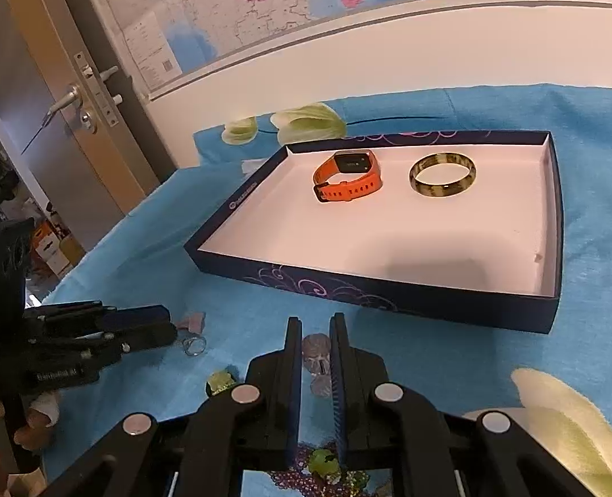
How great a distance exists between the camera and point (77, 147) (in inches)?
25.76

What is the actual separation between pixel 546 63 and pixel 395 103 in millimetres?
187

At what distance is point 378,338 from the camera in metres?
0.201

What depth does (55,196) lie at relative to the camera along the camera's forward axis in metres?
0.987

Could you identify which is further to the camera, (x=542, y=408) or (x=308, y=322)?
(x=308, y=322)

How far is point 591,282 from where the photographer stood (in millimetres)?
160

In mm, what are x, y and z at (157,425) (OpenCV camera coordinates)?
(-32, 38, 63)

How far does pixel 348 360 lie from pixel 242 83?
1.680ft

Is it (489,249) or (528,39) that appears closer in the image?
(489,249)

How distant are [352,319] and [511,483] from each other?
0.579 feet

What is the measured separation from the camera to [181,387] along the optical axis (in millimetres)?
224

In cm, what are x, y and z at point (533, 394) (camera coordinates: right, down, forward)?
(11.2, 7.3, 13.4)

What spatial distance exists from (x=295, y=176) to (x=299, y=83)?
155 mm

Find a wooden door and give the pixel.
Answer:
[26, 36]

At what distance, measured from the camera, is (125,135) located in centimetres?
58.2

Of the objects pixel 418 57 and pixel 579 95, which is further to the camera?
pixel 418 57

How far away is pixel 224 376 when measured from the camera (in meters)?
0.209

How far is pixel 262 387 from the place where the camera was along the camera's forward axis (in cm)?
8.2
